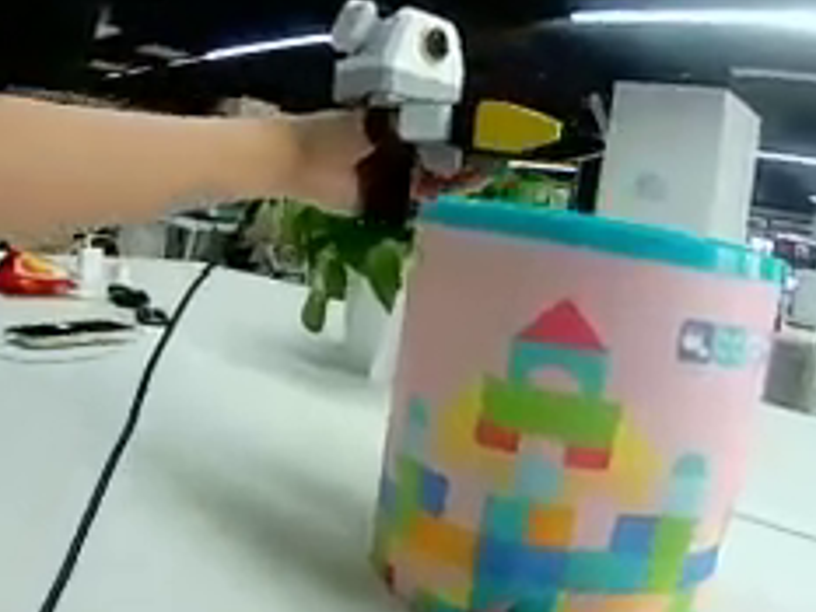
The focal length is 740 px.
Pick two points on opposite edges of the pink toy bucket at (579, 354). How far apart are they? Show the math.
Physical span ≈ 17.6 cm
Edges: (394, 401), (745, 465)
Span in the image = sqrt((745 - 394)^2 + (465 - 401)^2) = 357 px
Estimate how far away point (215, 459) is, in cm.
52.1
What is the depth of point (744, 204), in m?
5.702
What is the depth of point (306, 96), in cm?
544.8
